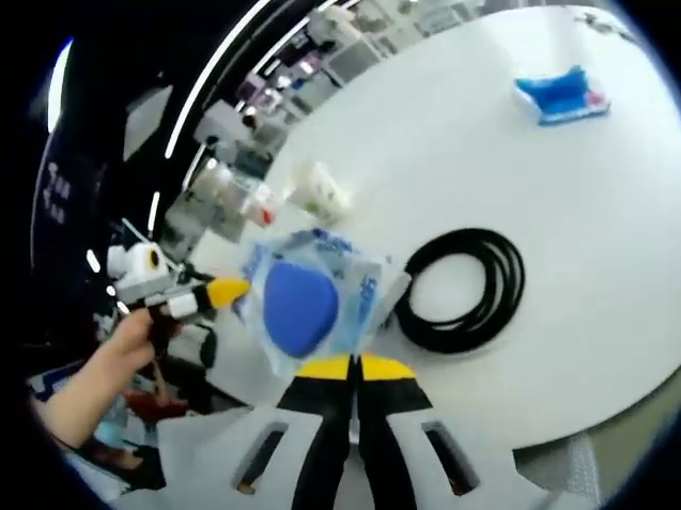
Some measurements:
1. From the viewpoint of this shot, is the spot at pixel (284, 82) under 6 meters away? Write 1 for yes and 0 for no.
1
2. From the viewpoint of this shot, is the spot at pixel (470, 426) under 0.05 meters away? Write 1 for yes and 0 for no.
0
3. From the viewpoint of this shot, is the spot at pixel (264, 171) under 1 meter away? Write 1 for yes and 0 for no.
0
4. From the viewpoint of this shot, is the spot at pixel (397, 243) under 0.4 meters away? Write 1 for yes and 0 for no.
1
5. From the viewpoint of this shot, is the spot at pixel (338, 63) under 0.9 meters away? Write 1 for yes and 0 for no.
0
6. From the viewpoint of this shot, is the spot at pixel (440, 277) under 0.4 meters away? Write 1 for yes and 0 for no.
1
